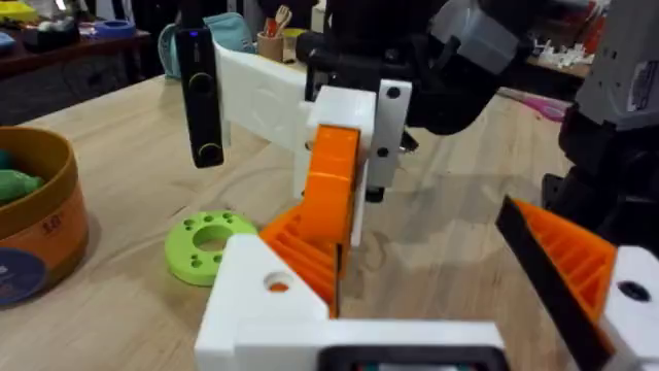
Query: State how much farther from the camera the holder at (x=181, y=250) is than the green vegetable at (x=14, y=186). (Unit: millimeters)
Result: around 57 mm
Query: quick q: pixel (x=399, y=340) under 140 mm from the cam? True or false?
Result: true
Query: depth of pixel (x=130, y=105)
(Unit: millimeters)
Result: around 597 mm
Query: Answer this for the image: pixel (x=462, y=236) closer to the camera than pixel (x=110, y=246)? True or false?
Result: false
